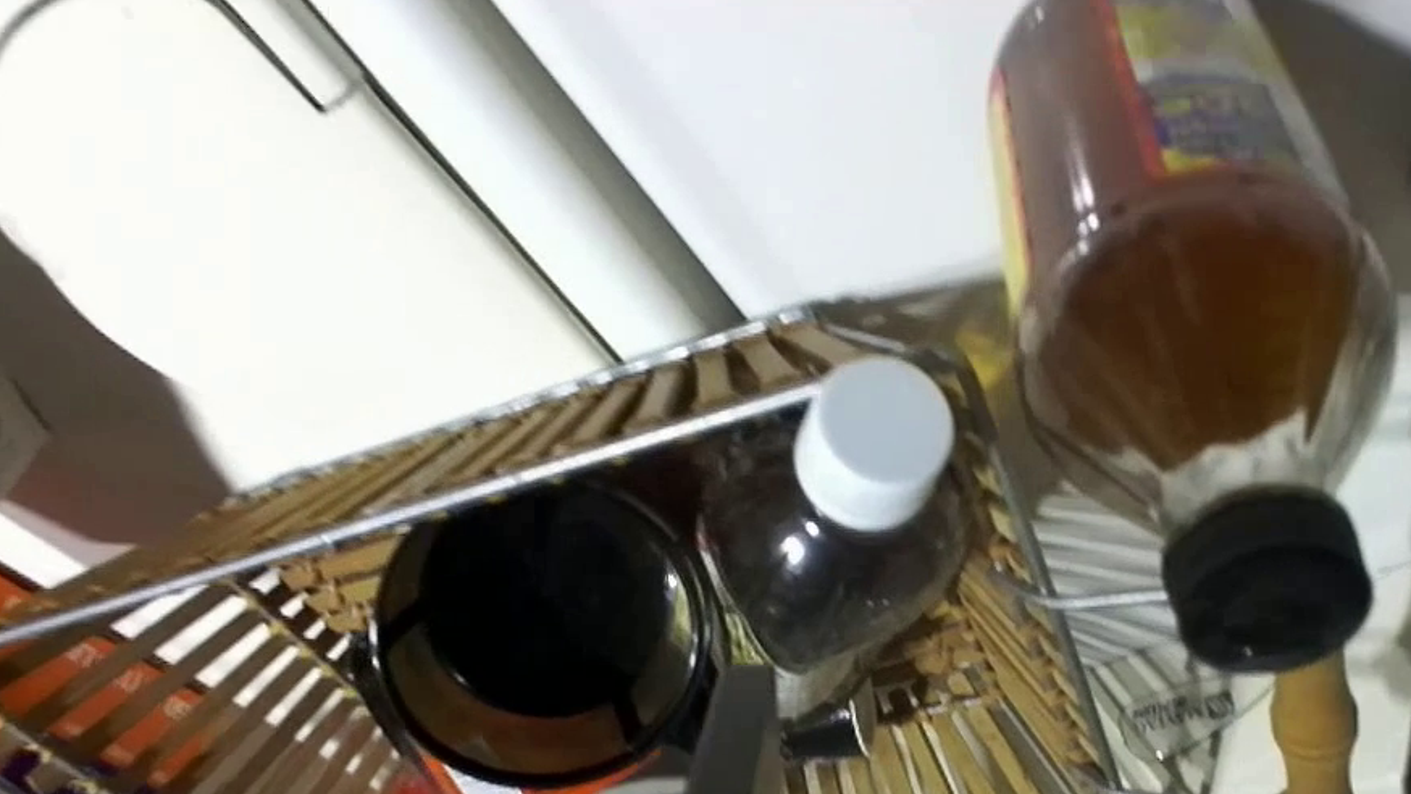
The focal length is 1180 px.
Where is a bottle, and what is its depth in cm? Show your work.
Pixel: (1197, 281)
Endpoints: (1019, 341), (1392, 303)
Size in the image = √((1392 - 1019)² + (341 - 303)²) = 375 px
Physical size ≈ 6.1 cm
Distance = focal length × physical size / size in the image = 1180 × 6.1 / 375 = 19.2 cm
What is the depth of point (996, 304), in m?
0.362
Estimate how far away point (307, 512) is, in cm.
33.2
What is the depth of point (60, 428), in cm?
40.4
